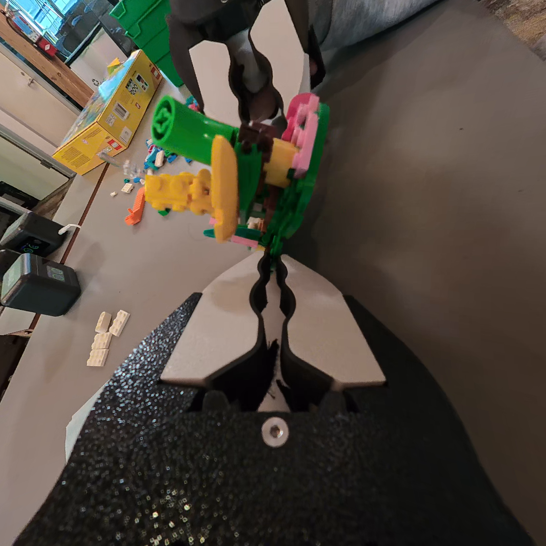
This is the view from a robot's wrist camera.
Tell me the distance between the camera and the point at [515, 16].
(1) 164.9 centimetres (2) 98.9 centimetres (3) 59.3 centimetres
(2) 98.9 centimetres

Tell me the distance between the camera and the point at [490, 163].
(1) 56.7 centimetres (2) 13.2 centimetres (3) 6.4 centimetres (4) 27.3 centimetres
(2) 13.2 centimetres

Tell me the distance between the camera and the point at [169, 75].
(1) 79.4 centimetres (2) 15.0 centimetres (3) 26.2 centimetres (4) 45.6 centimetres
(4) 45.6 centimetres

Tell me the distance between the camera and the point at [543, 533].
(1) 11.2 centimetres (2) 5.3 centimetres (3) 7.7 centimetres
(3) 7.7 centimetres

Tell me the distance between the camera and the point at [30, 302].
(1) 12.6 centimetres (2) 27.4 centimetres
(2) 27.4 centimetres

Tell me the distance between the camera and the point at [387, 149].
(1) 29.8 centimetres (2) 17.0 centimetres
(2) 17.0 centimetres

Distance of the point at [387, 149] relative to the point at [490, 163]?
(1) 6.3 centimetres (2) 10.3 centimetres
(1) 6.3 centimetres

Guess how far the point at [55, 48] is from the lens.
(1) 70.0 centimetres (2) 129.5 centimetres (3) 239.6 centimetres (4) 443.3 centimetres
(3) 239.6 centimetres

